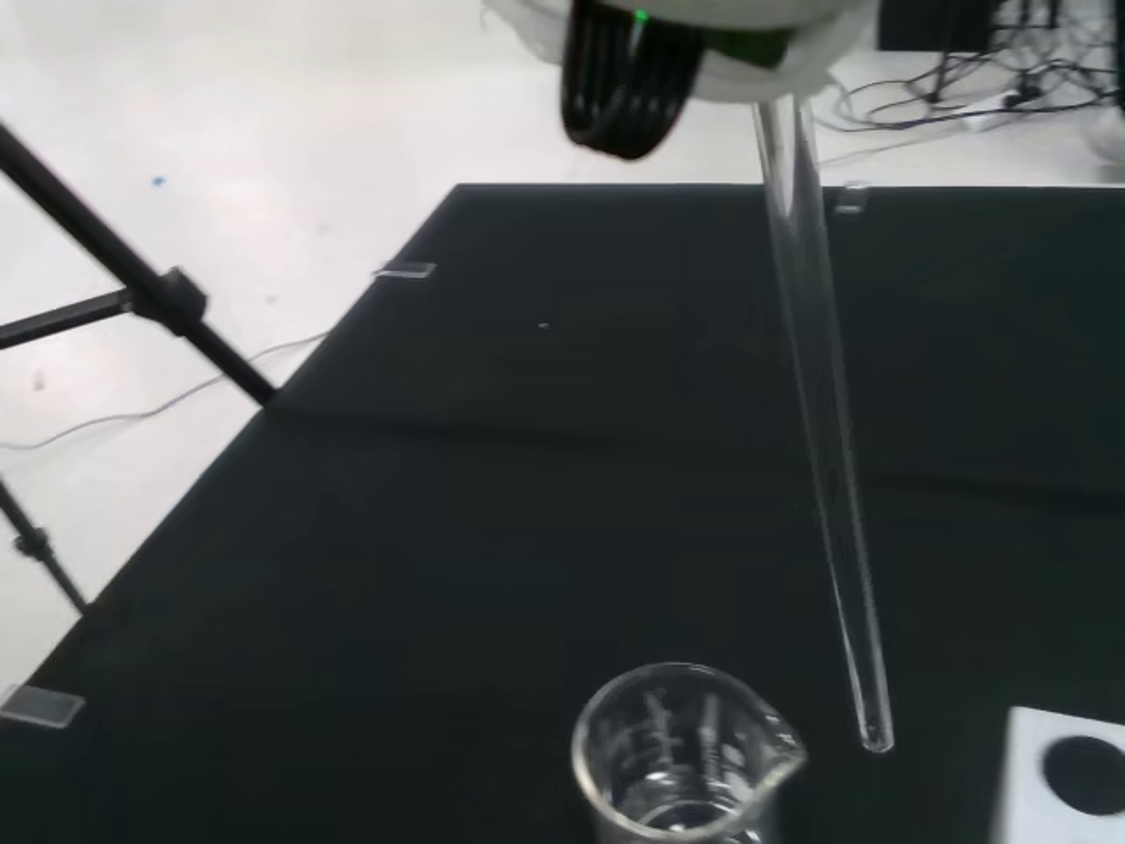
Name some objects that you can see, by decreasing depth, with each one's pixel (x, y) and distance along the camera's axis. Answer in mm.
- black tripod: [171, 299]; 699 mm
- glass beaker: [679, 753]; 408 mm

